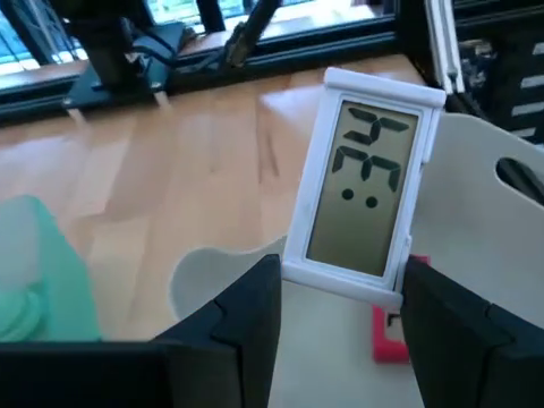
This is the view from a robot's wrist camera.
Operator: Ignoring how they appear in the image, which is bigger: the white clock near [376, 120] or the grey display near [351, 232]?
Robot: the white clock
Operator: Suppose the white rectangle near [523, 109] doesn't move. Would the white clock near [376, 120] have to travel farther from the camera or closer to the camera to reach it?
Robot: farther
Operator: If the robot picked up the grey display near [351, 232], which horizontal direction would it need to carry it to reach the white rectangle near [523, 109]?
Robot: right
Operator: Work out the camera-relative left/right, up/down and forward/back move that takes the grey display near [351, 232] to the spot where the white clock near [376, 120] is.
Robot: right 0.7 centimeters; up 3.1 centimeters; forward 0.2 centimeters
